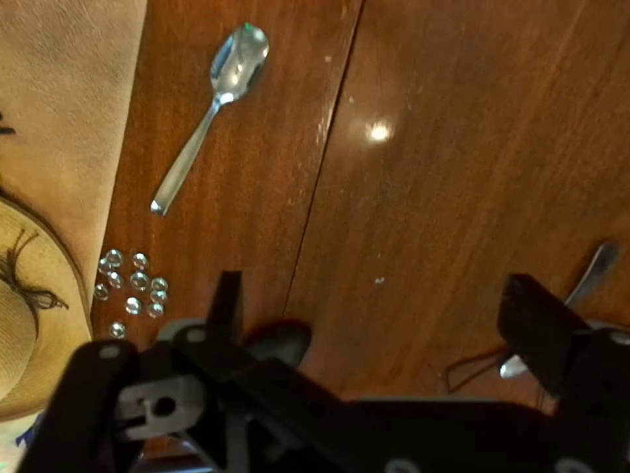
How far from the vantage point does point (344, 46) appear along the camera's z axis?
395 mm

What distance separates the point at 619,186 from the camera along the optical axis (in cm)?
45.1

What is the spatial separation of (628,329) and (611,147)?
0.700 ft

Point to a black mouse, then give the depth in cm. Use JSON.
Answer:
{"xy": [282, 341], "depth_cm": 52.6}

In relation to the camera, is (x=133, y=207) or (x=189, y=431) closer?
(x=189, y=431)

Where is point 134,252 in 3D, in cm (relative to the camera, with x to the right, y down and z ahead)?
(-19.3, 1.7, 50.2)

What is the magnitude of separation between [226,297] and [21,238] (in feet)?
1.392

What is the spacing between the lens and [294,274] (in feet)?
1.680

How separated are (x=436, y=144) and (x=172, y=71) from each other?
0.784ft

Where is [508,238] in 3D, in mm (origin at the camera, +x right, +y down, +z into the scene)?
(186, 2, 482)

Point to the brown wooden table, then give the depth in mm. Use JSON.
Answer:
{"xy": [446, 165], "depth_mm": 445}

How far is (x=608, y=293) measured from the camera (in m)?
0.511

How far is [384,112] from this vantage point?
421 millimetres

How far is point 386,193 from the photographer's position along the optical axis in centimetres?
46.1

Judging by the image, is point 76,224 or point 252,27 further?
point 76,224

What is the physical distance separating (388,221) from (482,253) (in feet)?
0.328

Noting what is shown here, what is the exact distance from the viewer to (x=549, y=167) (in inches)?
17.43

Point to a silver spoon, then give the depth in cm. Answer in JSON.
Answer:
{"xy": [209, 112], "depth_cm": 42.1}

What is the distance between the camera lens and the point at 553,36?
38.9 cm

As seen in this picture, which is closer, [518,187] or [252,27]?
[252,27]
